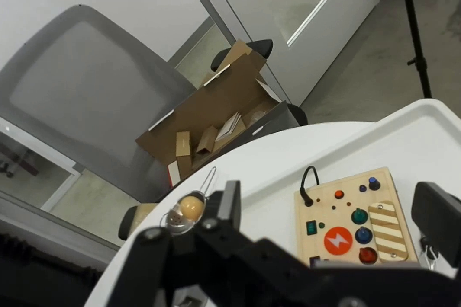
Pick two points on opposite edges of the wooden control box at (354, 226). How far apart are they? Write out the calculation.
Real size ≈ 15.7 cm
Endpoints: (295, 242), (403, 213)
Apparent size = √((403 - 295)² + (242 - 213)²) = 112 px
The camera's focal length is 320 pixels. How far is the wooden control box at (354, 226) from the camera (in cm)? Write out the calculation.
Distance = focal length · real size / apparent size = 320 · 15.7 / 112 = 44.9 cm
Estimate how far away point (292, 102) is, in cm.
177.9
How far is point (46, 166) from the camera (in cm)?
273.1
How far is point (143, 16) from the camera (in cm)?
258.7
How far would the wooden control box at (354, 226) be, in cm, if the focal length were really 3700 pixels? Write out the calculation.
Distance = focal length · real size / apparent size = 3700 · 15.7 / 112 = 518.7 cm
